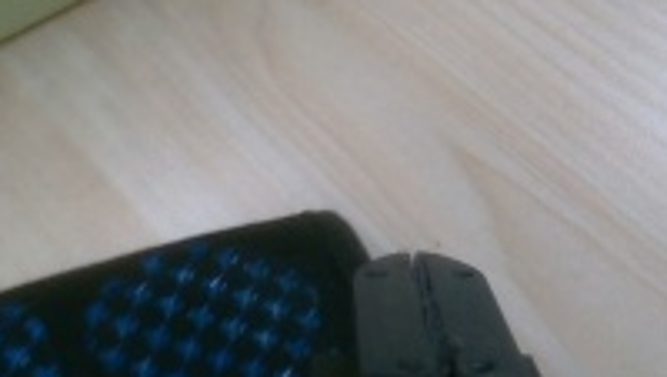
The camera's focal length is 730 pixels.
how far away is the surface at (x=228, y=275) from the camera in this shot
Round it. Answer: 14 cm
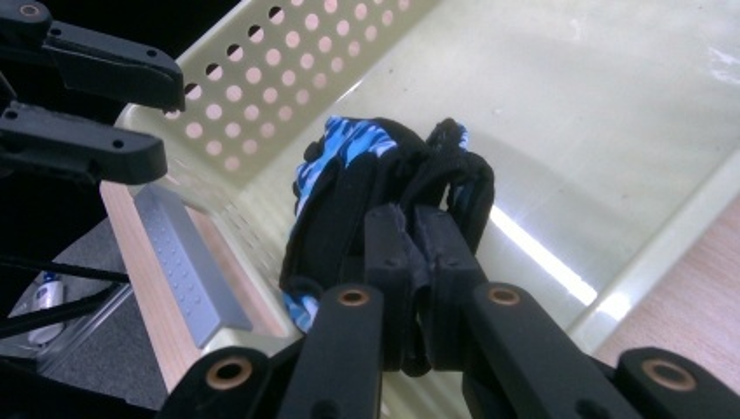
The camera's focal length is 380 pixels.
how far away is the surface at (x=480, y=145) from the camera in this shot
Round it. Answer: 20 cm
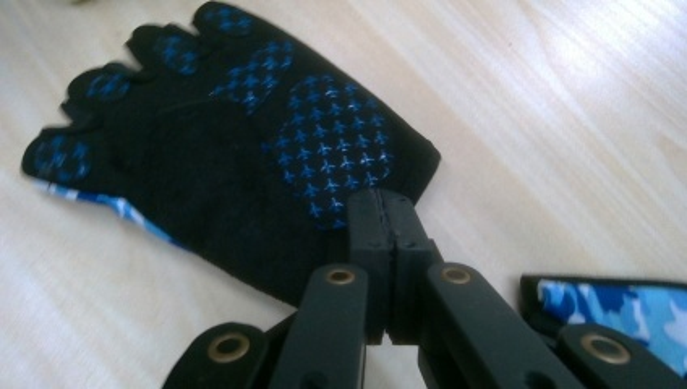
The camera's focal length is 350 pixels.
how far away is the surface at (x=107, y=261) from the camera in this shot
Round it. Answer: 11 cm
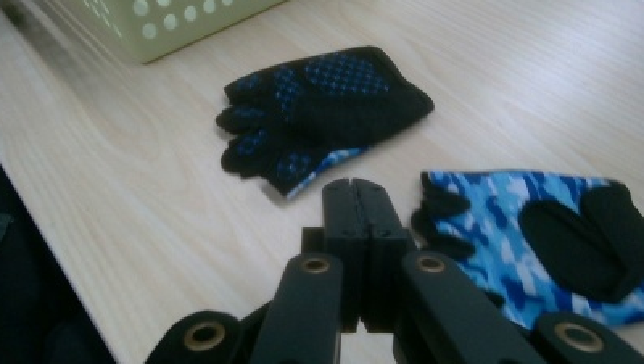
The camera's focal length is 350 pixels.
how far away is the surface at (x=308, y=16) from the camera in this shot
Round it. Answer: 28 cm
